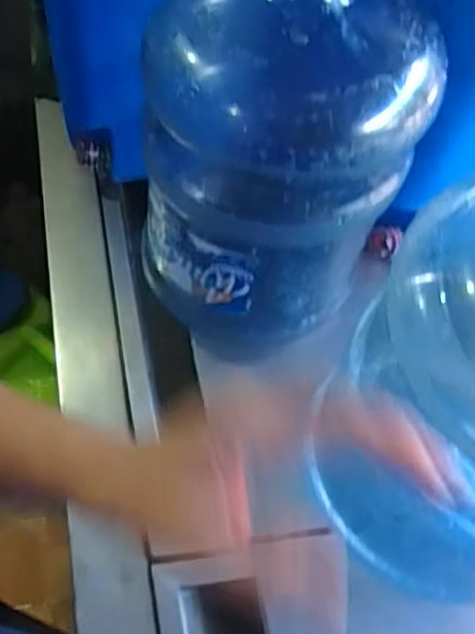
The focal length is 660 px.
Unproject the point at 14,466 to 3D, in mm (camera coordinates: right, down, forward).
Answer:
(-114, 75, 327)

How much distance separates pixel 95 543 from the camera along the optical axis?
0.670 metres

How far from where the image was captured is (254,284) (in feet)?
2.229

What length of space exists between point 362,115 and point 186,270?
26.7 centimetres

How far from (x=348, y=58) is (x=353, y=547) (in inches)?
18.15

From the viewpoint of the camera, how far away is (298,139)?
0.503 meters

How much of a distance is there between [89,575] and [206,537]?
0.445 m

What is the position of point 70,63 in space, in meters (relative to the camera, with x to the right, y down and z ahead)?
(-0.194, -0.294, 0.728)

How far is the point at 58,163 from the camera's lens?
0.918 meters

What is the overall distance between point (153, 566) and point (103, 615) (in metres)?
0.073

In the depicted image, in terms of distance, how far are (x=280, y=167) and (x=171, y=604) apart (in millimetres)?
430

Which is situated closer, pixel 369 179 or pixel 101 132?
pixel 369 179

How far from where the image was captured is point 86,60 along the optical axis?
0.710m

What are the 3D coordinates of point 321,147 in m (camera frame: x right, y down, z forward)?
(0.062, -0.130, 0.503)

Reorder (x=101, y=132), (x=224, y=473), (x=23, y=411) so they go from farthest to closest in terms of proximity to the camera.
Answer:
(x=101, y=132) > (x=23, y=411) > (x=224, y=473)

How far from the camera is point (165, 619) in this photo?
0.653 metres

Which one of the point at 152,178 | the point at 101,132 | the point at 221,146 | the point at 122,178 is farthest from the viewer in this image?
the point at 122,178

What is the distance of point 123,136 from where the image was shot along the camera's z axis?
31.02 inches

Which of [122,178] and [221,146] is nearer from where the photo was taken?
[221,146]

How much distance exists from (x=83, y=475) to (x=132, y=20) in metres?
0.490

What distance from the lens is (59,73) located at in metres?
0.753

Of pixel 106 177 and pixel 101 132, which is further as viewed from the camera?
pixel 106 177

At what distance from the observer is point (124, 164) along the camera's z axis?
33.40 inches
